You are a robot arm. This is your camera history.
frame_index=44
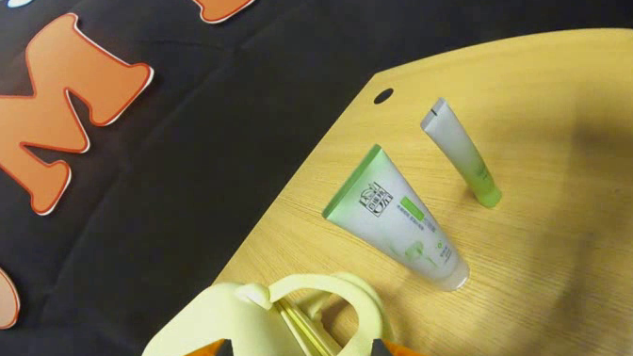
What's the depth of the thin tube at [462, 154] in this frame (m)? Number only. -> 0.218
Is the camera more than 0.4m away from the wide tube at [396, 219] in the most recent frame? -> no
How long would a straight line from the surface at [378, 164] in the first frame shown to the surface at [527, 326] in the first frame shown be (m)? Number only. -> 0.189
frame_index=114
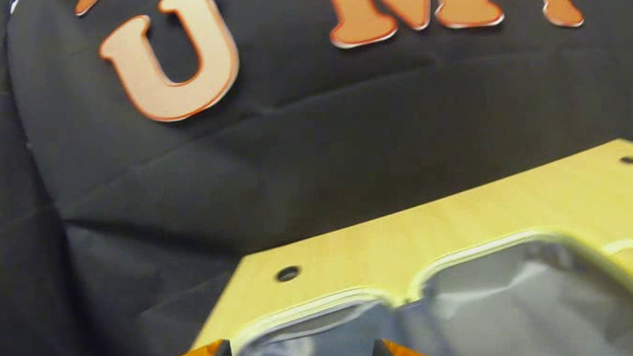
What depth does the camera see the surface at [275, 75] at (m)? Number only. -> 0.541
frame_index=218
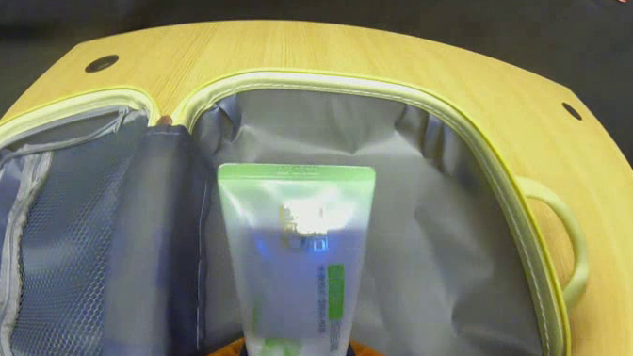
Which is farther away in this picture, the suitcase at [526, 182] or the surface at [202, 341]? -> suitcase at [526, 182]
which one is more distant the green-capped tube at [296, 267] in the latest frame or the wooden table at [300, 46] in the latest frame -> wooden table
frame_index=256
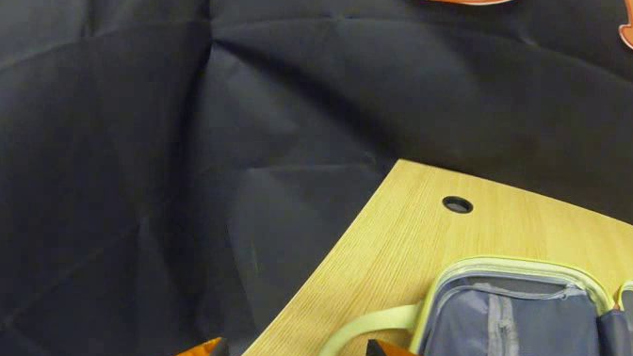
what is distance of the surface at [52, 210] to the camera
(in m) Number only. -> 0.306
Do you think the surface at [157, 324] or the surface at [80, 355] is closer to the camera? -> surface at [80, 355]
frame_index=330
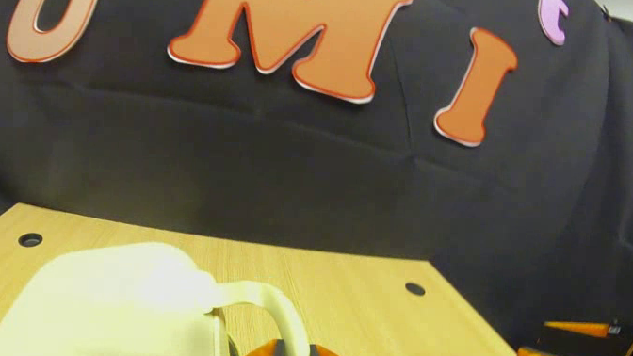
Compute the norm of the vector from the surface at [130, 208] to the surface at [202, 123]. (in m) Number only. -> 0.274
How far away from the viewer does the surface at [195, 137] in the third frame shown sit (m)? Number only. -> 0.193
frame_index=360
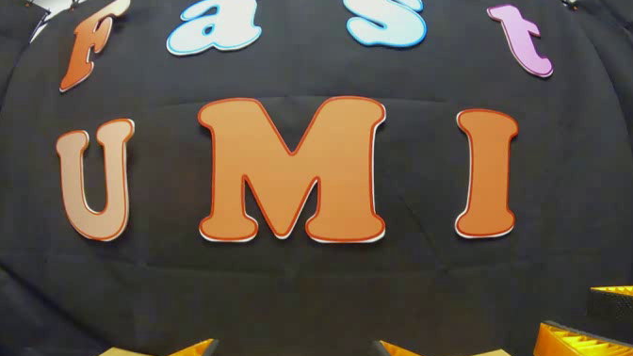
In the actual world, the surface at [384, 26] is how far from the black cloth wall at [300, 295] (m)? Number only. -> 0.734
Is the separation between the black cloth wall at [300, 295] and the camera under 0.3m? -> no
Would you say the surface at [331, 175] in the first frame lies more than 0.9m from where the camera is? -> no
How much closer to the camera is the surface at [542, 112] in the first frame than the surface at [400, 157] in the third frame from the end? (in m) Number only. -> 0.327
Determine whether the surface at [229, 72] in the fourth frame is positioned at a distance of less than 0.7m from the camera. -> yes
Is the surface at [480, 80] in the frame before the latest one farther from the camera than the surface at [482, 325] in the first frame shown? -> yes
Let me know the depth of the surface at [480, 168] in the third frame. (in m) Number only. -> 0.191
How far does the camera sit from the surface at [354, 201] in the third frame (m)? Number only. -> 0.078
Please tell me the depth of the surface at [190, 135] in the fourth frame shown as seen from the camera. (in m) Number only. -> 0.553
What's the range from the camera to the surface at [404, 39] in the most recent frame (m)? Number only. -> 0.620
